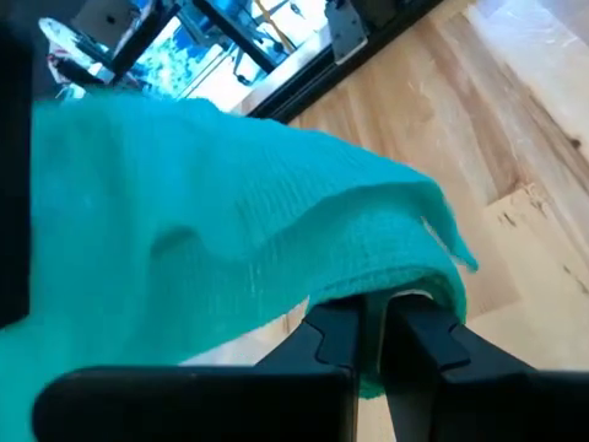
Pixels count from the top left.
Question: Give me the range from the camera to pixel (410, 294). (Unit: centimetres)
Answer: 8.7

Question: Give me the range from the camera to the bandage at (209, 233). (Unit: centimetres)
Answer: 13.0

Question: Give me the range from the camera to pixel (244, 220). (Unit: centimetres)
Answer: 12.6

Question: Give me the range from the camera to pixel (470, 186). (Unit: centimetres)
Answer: 33.6

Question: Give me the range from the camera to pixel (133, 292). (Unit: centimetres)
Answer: 13.2

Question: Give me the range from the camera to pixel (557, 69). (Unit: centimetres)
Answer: 32.6

